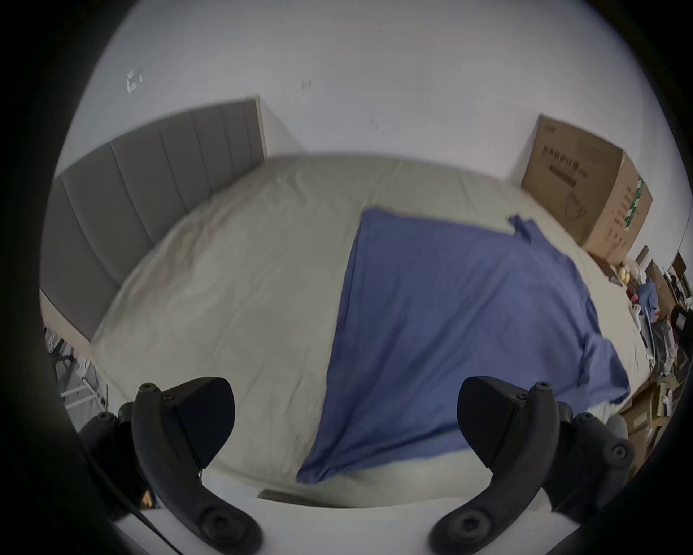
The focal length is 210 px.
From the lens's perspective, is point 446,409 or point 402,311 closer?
point 446,409

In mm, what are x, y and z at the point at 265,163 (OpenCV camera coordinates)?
(-395, -554, 842)

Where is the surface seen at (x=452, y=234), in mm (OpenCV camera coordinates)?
(237, -97, 413)

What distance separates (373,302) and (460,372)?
0.512ft

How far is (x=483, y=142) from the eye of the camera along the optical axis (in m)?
0.755

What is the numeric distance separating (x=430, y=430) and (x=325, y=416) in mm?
117

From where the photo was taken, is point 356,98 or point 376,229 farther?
point 356,98

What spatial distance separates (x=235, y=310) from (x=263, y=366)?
106 mm

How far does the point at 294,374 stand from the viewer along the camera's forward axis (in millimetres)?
221

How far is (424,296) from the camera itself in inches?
11.85

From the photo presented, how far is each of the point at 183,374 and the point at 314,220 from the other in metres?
0.390

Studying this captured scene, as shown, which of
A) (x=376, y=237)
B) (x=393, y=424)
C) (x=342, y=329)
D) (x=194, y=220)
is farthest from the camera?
(x=194, y=220)

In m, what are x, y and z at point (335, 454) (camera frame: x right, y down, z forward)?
(-0.011, 0.176, 0.155)

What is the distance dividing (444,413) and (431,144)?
110.7 cm

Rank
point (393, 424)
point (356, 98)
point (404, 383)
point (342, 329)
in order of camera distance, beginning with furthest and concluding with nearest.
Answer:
point (356, 98) > point (342, 329) > point (404, 383) > point (393, 424)

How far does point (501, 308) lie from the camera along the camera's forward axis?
0.279 m

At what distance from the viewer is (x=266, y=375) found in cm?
21.9

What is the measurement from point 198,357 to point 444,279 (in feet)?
1.316

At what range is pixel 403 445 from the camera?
6.29 inches

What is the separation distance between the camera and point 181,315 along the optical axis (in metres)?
0.269

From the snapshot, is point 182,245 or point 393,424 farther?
point 182,245

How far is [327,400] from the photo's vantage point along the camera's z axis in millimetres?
201

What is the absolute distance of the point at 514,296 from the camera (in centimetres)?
29.6
